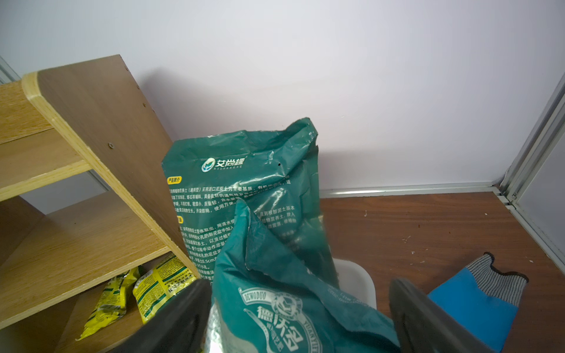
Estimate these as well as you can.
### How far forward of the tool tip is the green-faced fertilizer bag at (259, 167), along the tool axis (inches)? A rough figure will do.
5 inches.

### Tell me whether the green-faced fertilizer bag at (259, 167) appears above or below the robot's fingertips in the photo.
Above.

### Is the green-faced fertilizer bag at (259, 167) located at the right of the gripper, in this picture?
No.

